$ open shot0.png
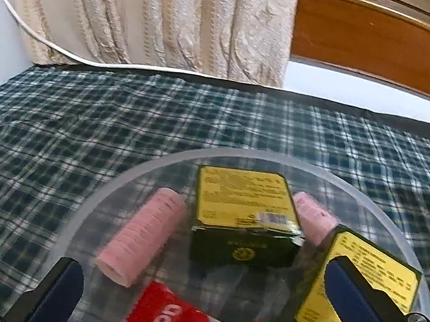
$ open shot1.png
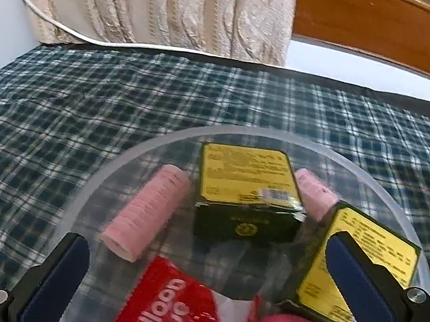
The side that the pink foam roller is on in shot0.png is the left.
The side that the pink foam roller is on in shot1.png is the left.
